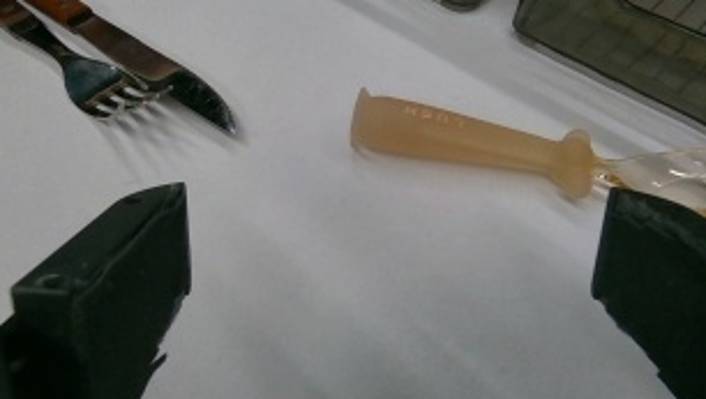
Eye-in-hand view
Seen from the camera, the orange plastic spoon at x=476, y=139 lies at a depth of 6.5 inches.
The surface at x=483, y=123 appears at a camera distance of 6.7 inches.
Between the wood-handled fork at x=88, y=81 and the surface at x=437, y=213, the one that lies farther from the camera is the wood-handled fork at x=88, y=81.
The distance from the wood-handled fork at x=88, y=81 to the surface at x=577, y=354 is 7.6 inches.
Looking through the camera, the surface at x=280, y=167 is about 6.7 inches away.
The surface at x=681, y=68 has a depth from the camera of 6.8 inches.
